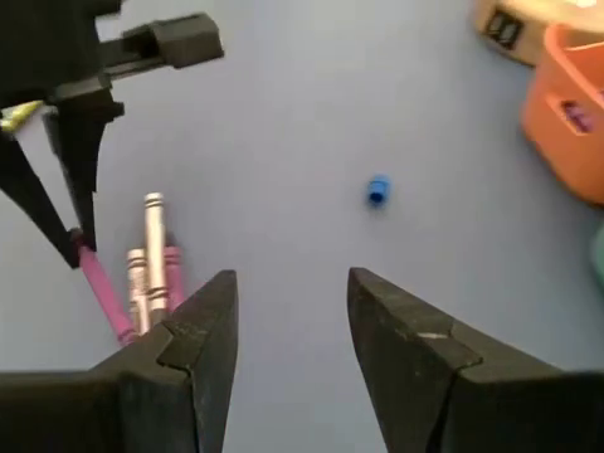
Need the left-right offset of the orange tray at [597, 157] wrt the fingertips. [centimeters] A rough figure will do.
16cm to the right.

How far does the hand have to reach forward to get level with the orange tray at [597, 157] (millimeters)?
104mm.

